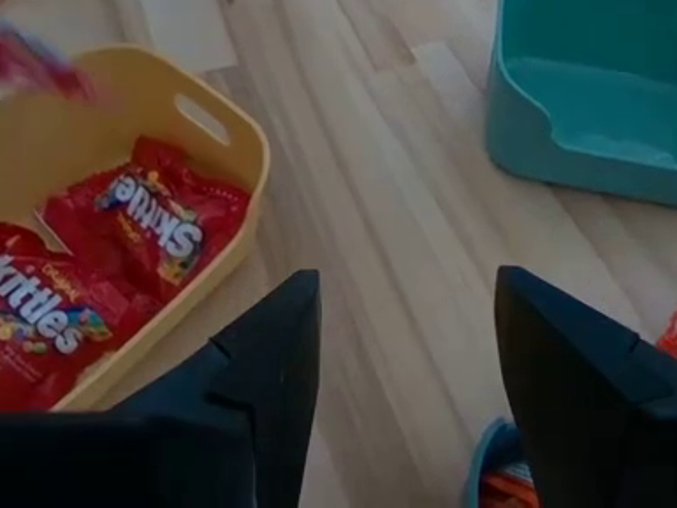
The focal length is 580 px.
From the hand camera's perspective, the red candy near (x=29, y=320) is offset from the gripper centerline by 6 cm down.
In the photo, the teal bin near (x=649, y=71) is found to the right of the gripper.
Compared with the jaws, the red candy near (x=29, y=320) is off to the left.
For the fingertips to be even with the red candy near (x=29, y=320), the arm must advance 8 cm.
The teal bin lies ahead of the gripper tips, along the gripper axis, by 23 cm.
